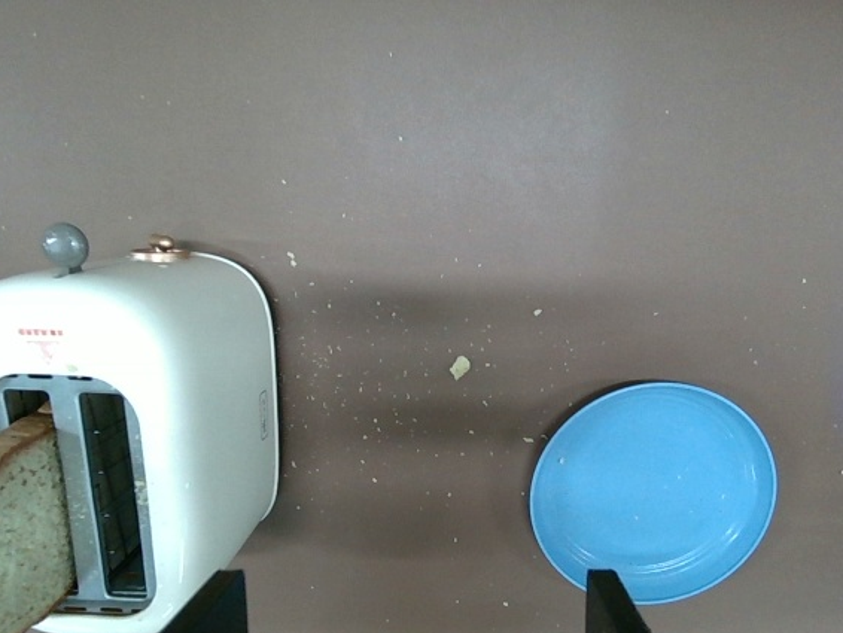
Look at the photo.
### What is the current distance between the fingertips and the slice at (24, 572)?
about 265 mm

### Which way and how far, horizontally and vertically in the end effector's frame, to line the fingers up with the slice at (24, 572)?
left: 219 mm; down: 61 mm

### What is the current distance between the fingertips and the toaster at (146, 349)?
about 218 mm

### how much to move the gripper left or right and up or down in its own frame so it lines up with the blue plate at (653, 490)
right: 176 mm; down: 72 mm

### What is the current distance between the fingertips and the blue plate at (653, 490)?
about 366 mm

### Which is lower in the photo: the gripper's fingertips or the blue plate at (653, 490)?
the gripper's fingertips

